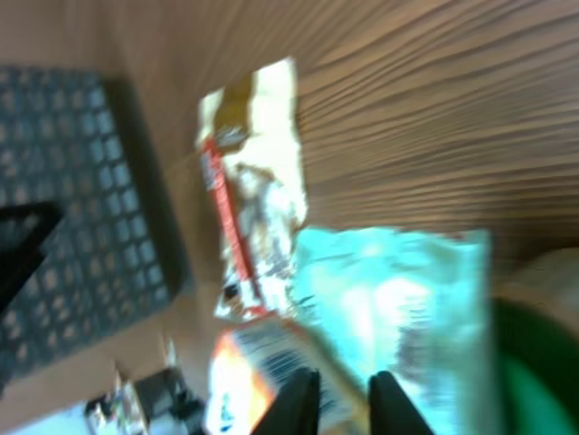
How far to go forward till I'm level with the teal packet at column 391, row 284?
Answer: approx. 0.029 m
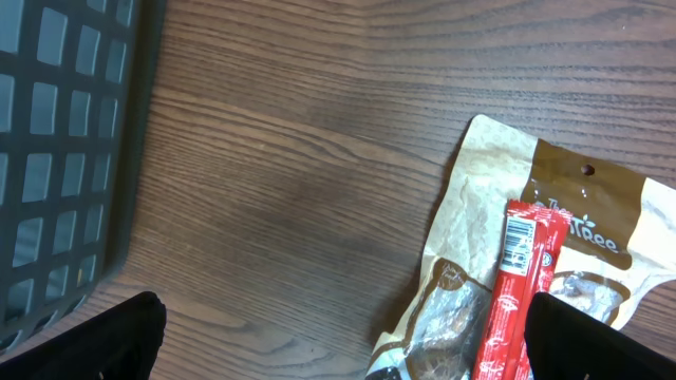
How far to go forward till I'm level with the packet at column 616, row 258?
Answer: approx. 0.096 m
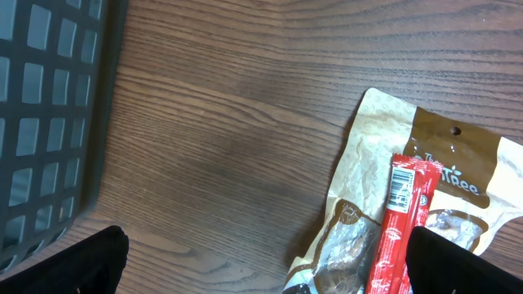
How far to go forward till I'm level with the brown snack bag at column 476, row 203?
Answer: approx. 0.094 m
